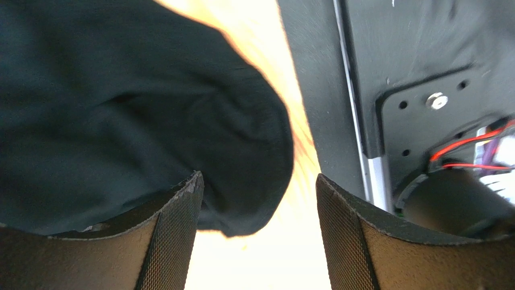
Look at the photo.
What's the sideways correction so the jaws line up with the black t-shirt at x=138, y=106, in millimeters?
left by 82 mm

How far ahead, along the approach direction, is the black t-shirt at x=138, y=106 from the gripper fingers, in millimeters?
~50 mm

